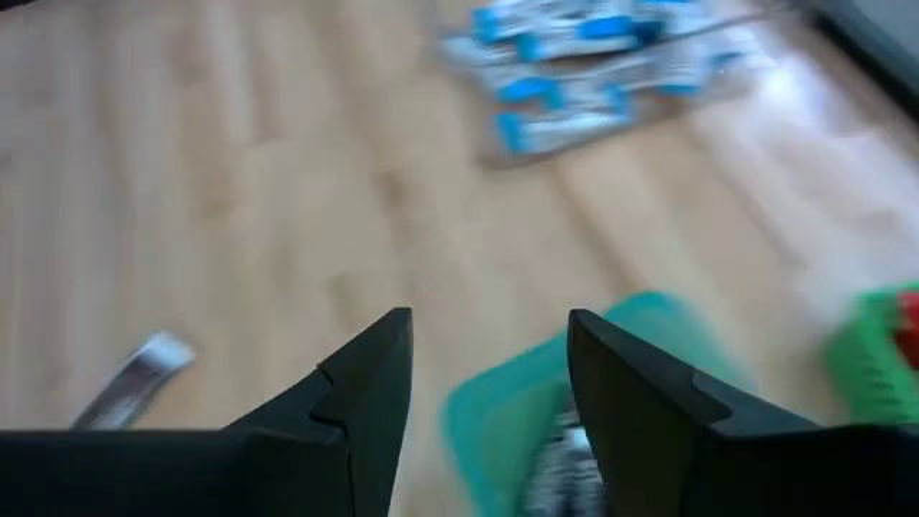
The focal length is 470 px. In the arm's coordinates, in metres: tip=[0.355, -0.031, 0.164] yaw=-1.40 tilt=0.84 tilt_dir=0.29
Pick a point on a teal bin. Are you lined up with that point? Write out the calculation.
Teal bin: pixel (506, 402)
Spot straight below the gripper: (517, 426)
Error right in the image ≈ -0.006 m
Error up in the image ≈ 0.012 m
Image right, in the arm's axes = (cos(yaw), sin(yaw)) = (cos(-1.40), sin(-1.40)) = (0.170, -0.985)
Image up, in the arm's axes = (-sin(yaw), cos(yaw)) = (0.985, 0.170)
Move = error right · image right + error up · image up = -0.006 · (0.170, -0.985) + 0.012 · (0.985, 0.170) = (0.011, 0.008) m
Target = tip + move = (0.355, -0.031) + (0.011, 0.008) = (0.366, -0.023) m
Length of the move = √(0.011² + 0.008²) = 0.014 m
Lined up (within 0.02 m)? 0.014 < 0.02, so yes
